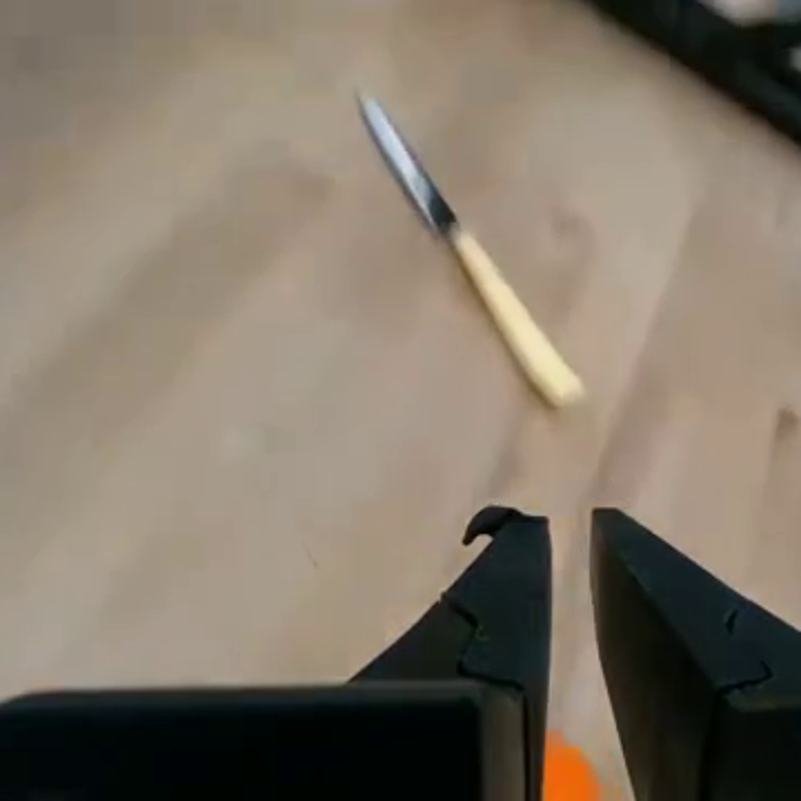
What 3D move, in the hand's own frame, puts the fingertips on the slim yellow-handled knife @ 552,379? 17 mm right, 54 mm down and 248 mm forward
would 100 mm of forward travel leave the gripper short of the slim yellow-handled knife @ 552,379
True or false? true
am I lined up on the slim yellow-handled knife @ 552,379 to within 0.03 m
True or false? false
